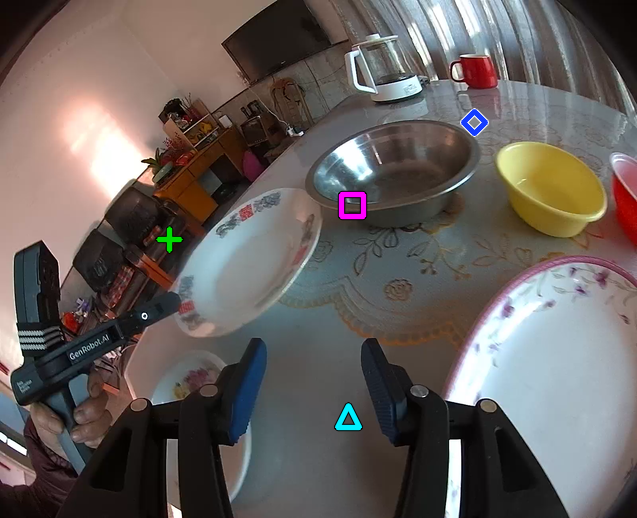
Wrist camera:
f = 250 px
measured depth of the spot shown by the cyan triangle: 146 mm
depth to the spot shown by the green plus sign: 2251 mm
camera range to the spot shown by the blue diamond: 277 mm
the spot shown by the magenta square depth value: 190 mm
